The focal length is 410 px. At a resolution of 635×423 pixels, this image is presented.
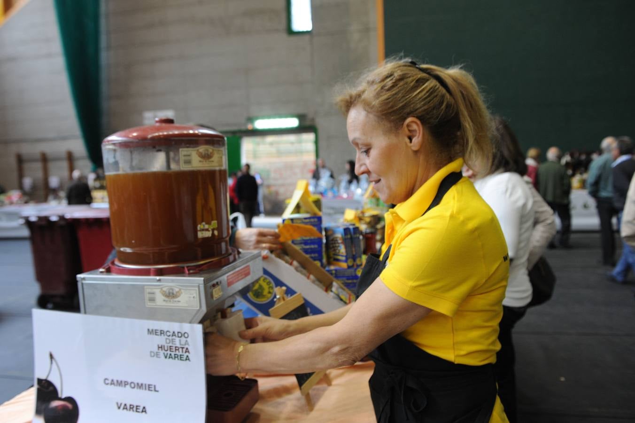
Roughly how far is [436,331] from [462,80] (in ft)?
2.24

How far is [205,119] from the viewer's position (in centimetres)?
1305

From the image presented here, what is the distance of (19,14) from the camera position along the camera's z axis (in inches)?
540

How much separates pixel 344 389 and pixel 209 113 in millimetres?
12423

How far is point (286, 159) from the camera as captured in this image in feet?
42.4

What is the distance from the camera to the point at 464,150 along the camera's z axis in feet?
3.72

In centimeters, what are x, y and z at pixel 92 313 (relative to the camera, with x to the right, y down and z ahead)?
(-65, 29, 119)

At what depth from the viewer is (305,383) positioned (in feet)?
4.89

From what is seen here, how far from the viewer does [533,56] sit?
10.6 metres

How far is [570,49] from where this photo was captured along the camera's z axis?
34.0ft

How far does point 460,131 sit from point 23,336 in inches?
199

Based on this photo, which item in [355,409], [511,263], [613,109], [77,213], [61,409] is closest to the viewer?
[61,409]

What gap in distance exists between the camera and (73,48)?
1265cm

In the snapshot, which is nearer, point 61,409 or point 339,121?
point 61,409

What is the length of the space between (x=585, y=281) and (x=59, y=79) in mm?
15564

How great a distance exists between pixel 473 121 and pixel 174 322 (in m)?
0.99

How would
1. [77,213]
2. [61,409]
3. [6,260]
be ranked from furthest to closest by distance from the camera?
[6,260] > [77,213] > [61,409]

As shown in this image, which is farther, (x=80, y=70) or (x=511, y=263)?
(x=80, y=70)

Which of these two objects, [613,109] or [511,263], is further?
[613,109]

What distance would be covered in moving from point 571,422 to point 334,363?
2.49 meters

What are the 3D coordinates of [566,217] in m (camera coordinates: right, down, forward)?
(4.63, 0.12, 7.67)

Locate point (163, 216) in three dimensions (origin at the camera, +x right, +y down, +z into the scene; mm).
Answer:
(-441, 15, 1181)

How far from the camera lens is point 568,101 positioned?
10.5 m
